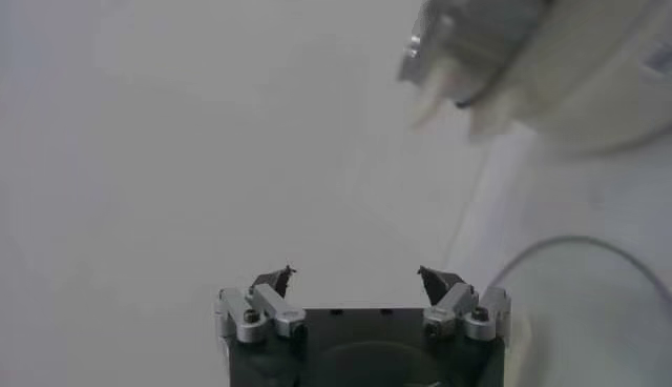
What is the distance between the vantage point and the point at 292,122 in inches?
23.59

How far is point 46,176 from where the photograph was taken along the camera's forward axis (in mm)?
584

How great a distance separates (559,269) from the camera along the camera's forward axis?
0.34 m

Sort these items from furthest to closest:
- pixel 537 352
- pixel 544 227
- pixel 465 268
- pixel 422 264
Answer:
pixel 422 264, pixel 465 268, pixel 544 227, pixel 537 352

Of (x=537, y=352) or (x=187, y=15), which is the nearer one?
(x=537, y=352)

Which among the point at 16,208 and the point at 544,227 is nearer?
the point at 544,227

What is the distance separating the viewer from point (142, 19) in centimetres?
56.4

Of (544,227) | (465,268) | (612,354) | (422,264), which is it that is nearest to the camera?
(612,354)

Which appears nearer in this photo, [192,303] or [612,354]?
[612,354]

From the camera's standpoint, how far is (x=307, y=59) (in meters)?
0.59

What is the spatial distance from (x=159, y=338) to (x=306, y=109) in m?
0.49

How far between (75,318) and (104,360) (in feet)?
0.31

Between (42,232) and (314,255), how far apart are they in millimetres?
475

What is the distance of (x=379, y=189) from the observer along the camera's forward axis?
2.040 feet

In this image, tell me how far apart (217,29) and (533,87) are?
0.50 metres

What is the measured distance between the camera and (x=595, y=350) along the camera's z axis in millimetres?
272

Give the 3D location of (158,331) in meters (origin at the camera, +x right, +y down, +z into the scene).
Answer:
(-0.328, 0.248, 0.625)

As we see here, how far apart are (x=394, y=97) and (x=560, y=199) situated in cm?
32.9

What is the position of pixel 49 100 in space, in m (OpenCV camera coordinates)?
(-0.481, -0.158, 0.570)

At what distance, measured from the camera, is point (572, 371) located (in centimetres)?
28.5

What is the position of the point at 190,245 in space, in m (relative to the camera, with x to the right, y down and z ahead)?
(-0.261, 0.089, 0.610)

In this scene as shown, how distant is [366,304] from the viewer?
63.8 cm

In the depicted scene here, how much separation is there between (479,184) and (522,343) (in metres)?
0.32
